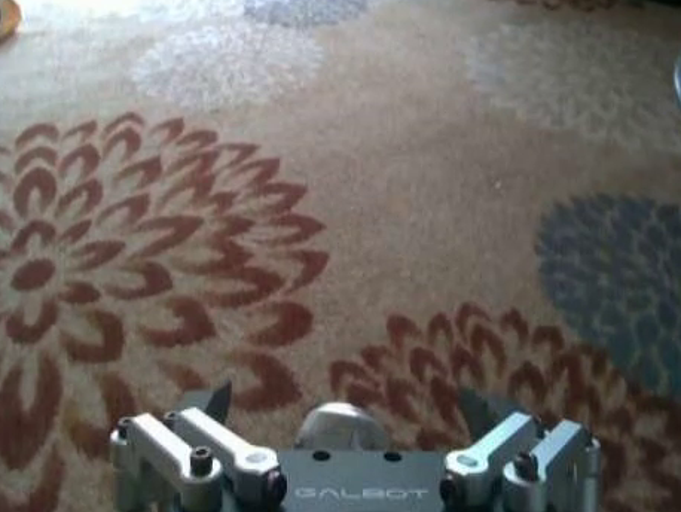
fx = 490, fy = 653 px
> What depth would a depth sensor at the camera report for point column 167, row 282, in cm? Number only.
46.1
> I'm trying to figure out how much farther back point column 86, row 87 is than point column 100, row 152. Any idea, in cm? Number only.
14.4
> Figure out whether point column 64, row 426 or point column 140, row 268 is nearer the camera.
point column 64, row 426
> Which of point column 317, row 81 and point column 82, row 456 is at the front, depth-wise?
point column 82, row 456
